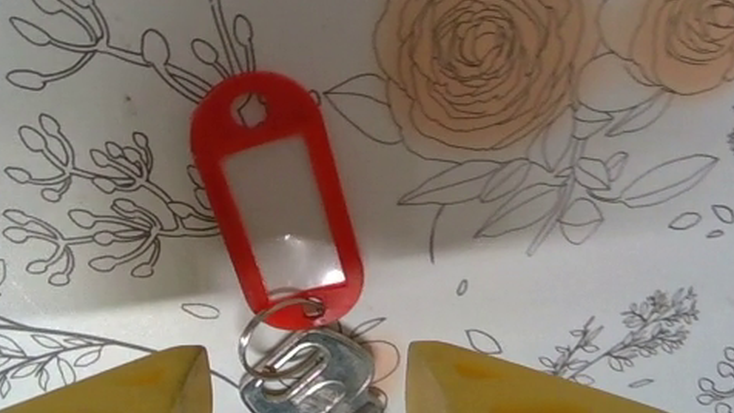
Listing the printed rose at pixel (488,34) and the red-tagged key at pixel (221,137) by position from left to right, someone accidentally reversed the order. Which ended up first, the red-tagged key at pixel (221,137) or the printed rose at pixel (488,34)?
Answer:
the printed rose
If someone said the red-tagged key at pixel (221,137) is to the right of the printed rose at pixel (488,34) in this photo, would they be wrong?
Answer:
yes
